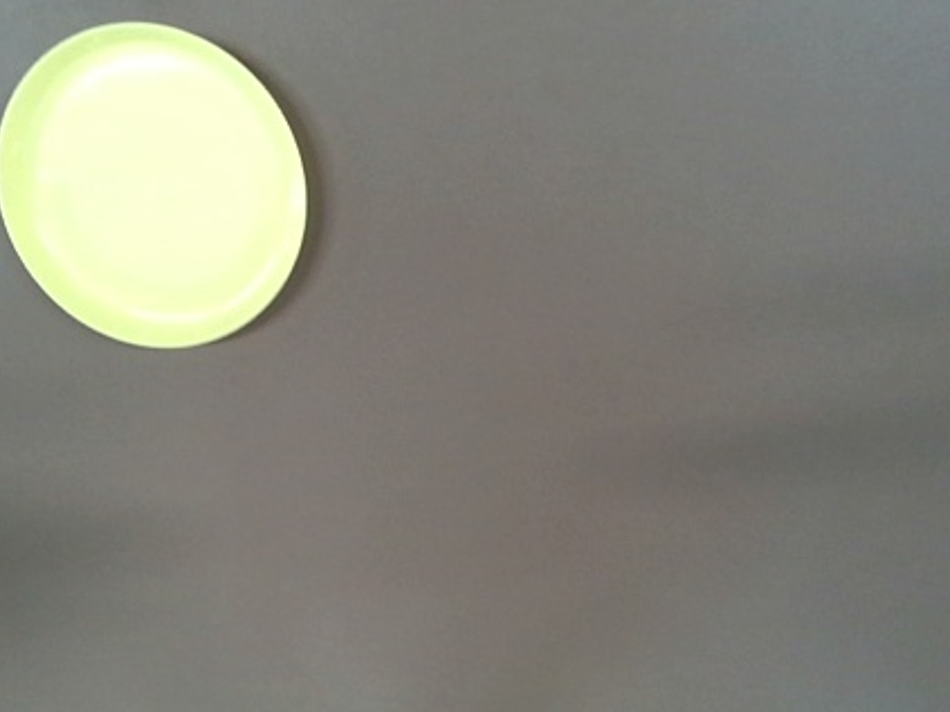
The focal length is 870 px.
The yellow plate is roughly 19 centimetres across.
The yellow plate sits 52 centimetres from the camera.
